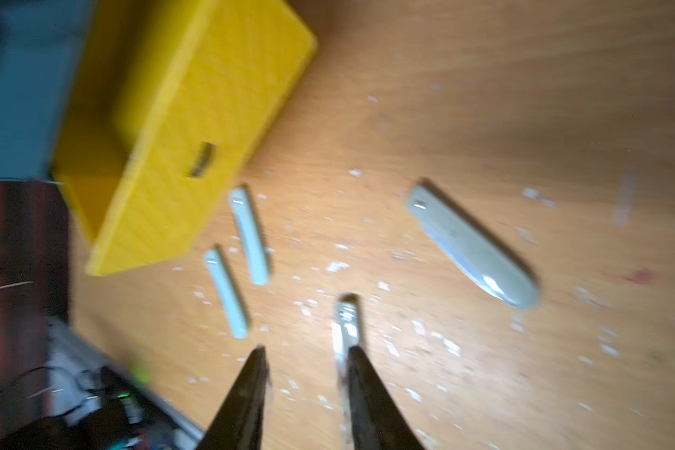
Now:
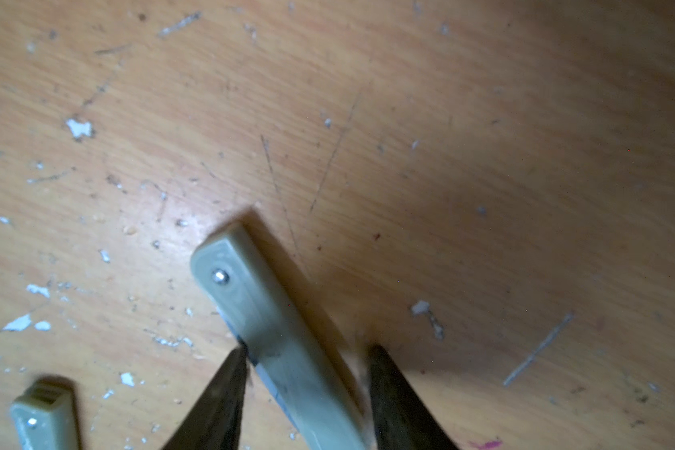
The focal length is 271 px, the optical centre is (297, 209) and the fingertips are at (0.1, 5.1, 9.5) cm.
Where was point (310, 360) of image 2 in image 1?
[478, 234]
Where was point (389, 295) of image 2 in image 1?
[508, 192]
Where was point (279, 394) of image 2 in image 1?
[463, 258]
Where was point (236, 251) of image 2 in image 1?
[423, 190]
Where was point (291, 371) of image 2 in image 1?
[467, 242]
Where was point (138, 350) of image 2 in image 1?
[387, 266]
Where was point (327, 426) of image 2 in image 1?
[499, 272]
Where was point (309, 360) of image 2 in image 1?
[475, 234]
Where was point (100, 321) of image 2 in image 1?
[368, 254]
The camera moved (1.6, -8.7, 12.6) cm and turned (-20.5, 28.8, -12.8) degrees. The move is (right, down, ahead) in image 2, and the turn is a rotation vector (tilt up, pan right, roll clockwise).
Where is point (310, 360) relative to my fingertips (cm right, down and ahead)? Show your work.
Same point in image 1: (478, 234)
Lens distortion: small
With the camera's turn undone = (478, 234) rotated by (20.5, -28.8, 12.8) degrees = (323, 158)
Disparity in y = 158 - 360 = -202 px
Pixels from centre = 158 - 209 = -51 px
Depth = (focal length × move down - pixels from centre × move ahead) / disparity = (271 × (-8.7) - (-51) × 12.6) / (-202) = (-2357.7 - (-642.6)) / (-202) = -1715.1 / (-202) = 8.5 cm
Right of the camera ≈ 0.4 cm
Down from the camera ≈ 4.4 cm
Offset = (right, down, depth) - fingertips = (0.4, 4.4, 8.5) - (0.1, 5.1, 9.5) = (0.3, -0.7, -1.0) cm
Between the fingers? maybe
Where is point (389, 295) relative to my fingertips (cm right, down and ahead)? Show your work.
Same point in image 1: (508, 192)
Lens distortion: small
With the camera's turn undone = (508, 192) rotated by (20.5, -28.8, 12.8) degrees = (355, 129)
Disparity in y = 129 - 295 = -166 px
Pixels from centre = 129 - 209 = -80 px
Depth = (focal length × move down - pixels from centre × move ahead) / disparity = (271 × (-8.7) - (-80) × 12.6) / (-166) = (-2357.7 - (-1008)) / (-166) = -1349.7 / (-166) = 8.1 cm
Right of the camera ≈ 2.8 cm
Down from the camera ≈ 2.4 cm
Offset = (right, down, depth) - fingertips = (2.8, 2.4, 8.1) - (0.1, 5.1, 9.5) = (2.7, -2.7, -1.4) cm
Between the fingers? no
